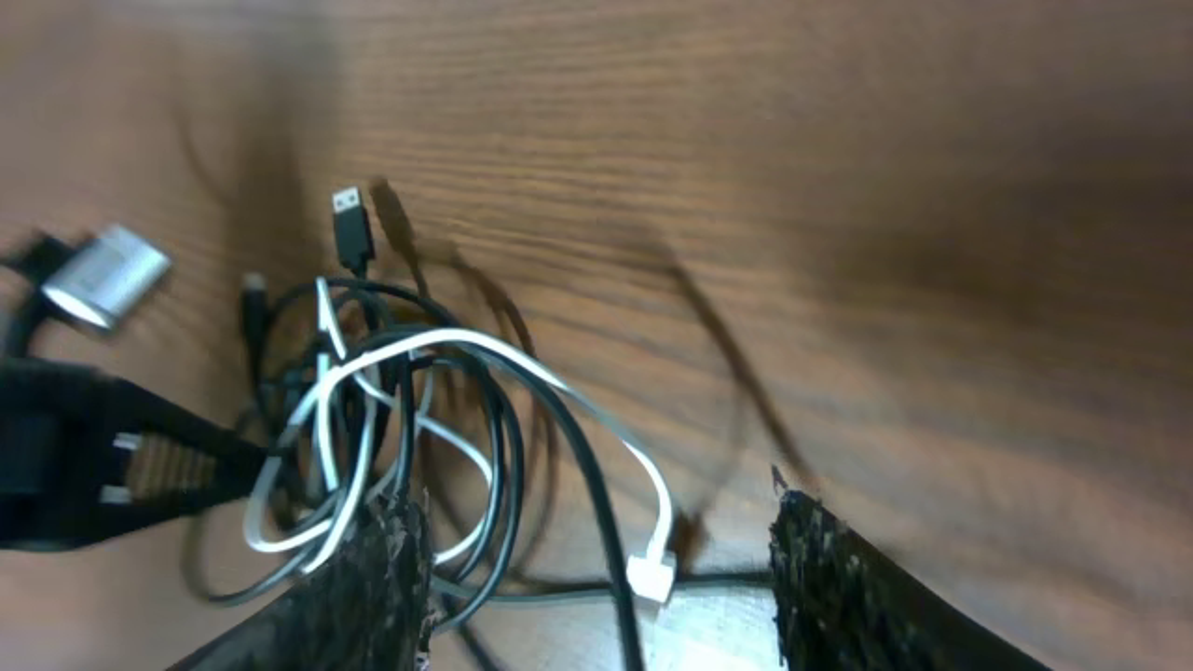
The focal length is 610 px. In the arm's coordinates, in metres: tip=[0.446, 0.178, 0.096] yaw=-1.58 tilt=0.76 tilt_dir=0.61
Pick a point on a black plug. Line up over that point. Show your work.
Black plug: pixel (355, 235)
Going straight down, the gripper lands at: (757, 499)
Error right in the image ≈ -0.171 m
Error up in the image ≈ 0.106 m
Image right, in the arm's axes = (cos(yaw), sin(yaw)) = (cos(-1.58), sin(-1.58)) = (-0.009, -1.000)
Image up, in the arm's axes = (-sin(yaw), cos(yaw)) = (1.000, -0.009)
Move = error right * image right + error up * image up = -0.171 * (-0.009, -1.000) + 0.106 * (1.000, -0.009) = (0.108, 0.170) m
Goal = tip + move = (0.446, 0.178) + (0.108, 0.170) = (0.554, 0.348) m
Length of the move = sqrt(0.108^2 + 0.170^2) = 0.201 m
Lined up before the move (within 0.02 m)? 0.201 >= 0.02, so no
